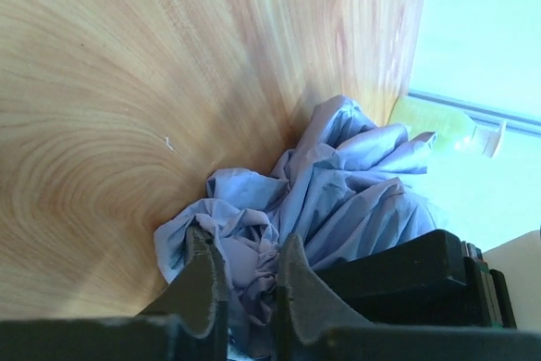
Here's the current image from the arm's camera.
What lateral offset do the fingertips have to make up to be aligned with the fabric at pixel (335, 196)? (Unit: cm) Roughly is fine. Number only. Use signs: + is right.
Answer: 4
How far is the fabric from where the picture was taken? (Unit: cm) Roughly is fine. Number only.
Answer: 21
